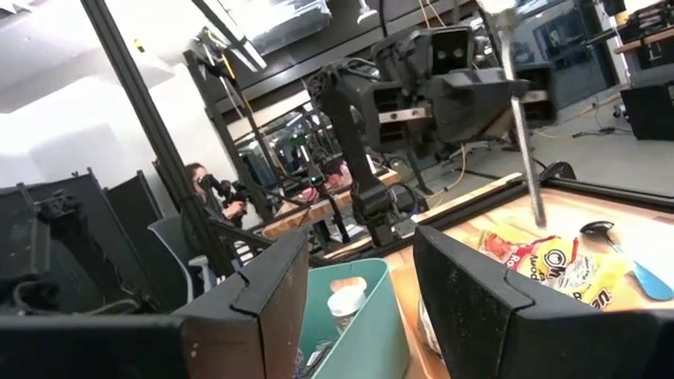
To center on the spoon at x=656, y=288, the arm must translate right.
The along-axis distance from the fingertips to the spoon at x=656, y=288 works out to 20.3 centimetres.
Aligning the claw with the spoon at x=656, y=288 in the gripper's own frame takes 32.6 centimetres to the right and 16.9 centimetres down.
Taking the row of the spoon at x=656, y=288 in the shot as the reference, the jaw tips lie above it.
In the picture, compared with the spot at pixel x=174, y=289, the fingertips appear higher.
